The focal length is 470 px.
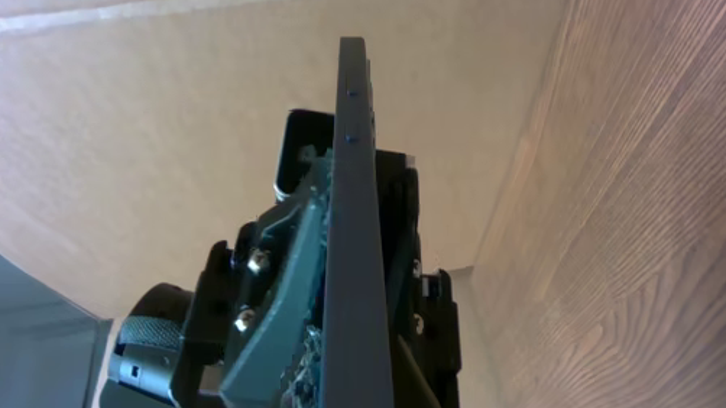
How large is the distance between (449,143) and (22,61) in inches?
18.92

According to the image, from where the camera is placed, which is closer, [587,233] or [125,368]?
[125,368]

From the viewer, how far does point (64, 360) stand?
1.577m

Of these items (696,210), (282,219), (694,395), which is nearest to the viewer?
(282,219)

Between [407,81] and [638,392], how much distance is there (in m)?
0.394

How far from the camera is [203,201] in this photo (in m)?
0.667

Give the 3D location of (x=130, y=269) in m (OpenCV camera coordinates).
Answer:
(-0.395, 0.112, 0.806)

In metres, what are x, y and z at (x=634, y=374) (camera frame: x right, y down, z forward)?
(0.266, 0.167, 0.461)

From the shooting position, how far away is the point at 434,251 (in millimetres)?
888

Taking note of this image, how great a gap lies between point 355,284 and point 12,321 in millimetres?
1791

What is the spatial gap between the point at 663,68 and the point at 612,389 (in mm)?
347

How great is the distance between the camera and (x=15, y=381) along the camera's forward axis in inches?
57.60

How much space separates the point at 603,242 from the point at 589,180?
0.211 feet

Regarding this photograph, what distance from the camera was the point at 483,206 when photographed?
0.771 metres

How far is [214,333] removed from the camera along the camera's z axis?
0.174m

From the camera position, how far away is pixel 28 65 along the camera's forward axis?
0.455 metres

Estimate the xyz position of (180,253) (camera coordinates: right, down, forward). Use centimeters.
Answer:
(-30.1, 8.2, 78.1)

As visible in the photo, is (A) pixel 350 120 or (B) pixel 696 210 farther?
(B) pixel 696 210

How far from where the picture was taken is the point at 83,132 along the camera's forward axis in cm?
53.3

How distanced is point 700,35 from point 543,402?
1.938 ft

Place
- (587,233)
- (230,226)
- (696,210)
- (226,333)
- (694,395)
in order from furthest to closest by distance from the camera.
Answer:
1. (230,226)
2. (587,233)
3. (694,395)
4. (696,210)
5. (226,333)

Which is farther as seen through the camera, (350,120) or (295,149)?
(295,149)

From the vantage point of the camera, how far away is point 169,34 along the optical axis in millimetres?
438
